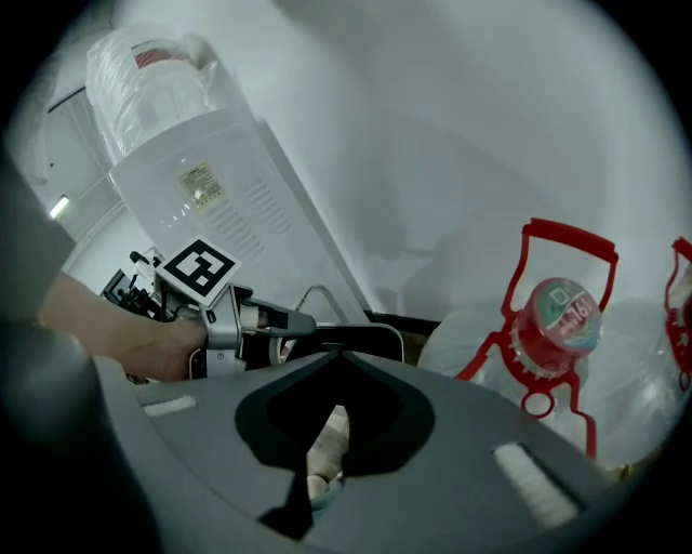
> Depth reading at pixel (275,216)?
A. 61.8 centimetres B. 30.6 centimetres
B
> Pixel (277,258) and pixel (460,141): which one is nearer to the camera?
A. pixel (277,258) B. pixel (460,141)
B
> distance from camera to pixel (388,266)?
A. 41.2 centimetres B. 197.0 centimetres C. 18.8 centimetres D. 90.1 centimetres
A
